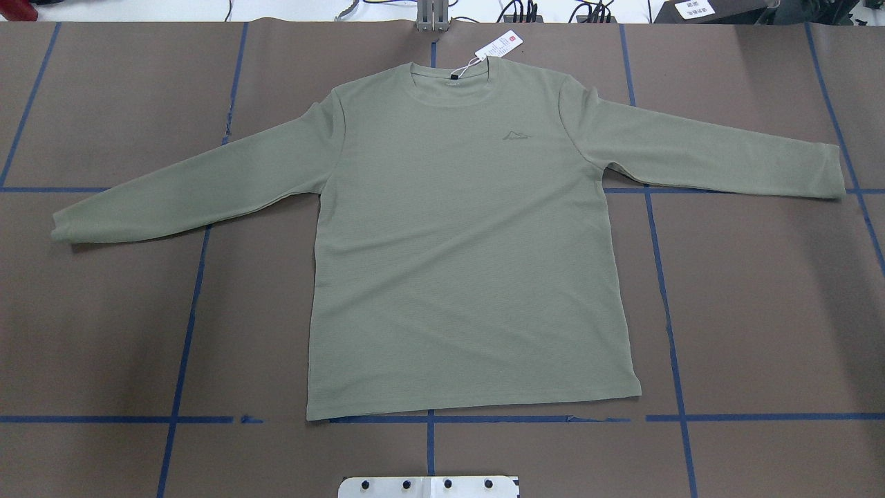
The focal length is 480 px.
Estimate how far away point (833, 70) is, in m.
1.013
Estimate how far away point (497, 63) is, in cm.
98.7
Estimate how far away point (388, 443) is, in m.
0.742
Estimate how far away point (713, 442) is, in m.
0.752
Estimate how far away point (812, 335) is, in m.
0.815
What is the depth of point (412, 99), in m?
0.968
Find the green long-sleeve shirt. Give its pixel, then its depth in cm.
(464, 261), 85.2 cm
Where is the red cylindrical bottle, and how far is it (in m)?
(12, 10), 1.122 m
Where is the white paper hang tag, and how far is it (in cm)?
(507, 43), 102.3 cm
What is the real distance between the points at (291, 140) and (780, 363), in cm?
94.6
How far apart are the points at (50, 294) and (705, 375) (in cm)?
110.4
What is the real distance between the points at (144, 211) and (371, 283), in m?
0.440
